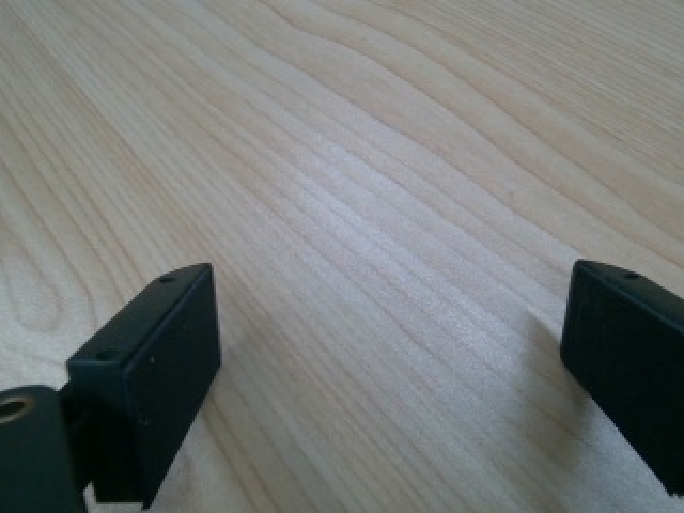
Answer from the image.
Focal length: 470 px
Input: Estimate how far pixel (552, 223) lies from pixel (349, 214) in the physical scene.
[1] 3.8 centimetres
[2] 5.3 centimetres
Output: 2
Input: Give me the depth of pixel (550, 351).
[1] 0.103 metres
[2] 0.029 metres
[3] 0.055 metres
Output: 1
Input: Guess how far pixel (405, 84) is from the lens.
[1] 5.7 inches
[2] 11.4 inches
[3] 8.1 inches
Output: 1
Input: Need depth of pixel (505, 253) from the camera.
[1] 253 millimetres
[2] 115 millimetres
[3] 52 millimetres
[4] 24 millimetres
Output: 2
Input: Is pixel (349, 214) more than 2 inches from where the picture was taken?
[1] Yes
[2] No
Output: 1
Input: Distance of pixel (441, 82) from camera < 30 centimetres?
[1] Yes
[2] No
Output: 1
